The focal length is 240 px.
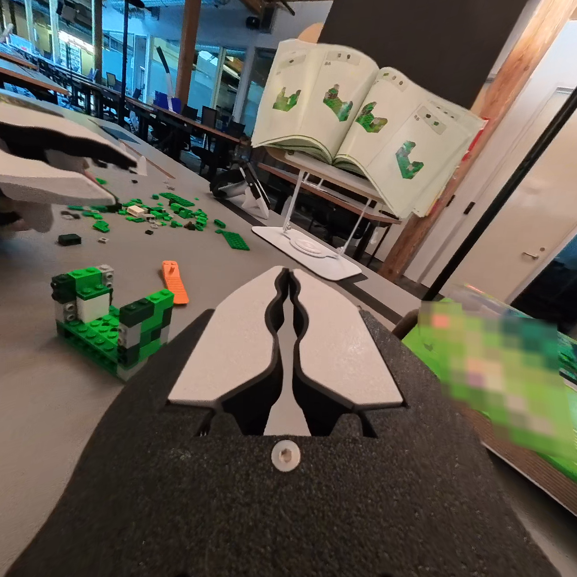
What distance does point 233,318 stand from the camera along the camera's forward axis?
3.58 inches

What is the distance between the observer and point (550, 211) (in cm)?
263.4

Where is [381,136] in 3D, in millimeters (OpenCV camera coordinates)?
(147, -242, 385)

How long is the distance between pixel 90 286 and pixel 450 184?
2.54 meters

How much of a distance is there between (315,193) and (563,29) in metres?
3.13

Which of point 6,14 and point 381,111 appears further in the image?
point 6,14

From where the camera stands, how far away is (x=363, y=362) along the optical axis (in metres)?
0.07

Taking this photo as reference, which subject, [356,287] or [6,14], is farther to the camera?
[6,14]

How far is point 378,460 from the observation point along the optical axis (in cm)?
4.9

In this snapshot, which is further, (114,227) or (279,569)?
(114,227)

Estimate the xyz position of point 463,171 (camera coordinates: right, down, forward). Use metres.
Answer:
(1.489, -1.000, 2.062)

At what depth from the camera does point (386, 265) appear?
2483 millimetres

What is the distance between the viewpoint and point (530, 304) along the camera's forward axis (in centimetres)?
290.1

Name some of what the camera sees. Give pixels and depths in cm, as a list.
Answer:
- white stand (311, 251): 50.5 cm
- green plate (235, 240): 42.6 cm

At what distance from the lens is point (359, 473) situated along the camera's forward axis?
47 millimetres

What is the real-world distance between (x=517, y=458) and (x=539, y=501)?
44 millimetres

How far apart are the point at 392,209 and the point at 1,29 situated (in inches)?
309.67

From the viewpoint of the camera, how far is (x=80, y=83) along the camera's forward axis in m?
4.17
